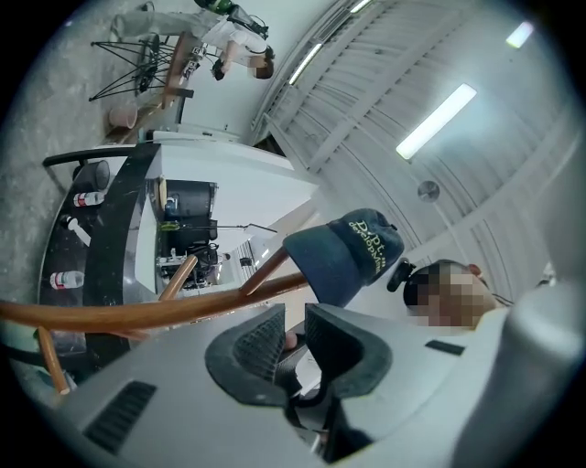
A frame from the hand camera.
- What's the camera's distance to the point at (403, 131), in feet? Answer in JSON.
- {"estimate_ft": 4.2}
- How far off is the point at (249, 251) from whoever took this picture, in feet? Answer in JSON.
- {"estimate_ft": 26.7}
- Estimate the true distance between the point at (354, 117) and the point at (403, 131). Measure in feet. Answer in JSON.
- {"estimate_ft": 2.6}
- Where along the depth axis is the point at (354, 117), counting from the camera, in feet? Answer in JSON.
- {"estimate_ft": 5.5}
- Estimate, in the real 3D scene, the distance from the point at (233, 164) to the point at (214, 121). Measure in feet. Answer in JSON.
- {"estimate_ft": 13.8}
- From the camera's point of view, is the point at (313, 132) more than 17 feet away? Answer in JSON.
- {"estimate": false}
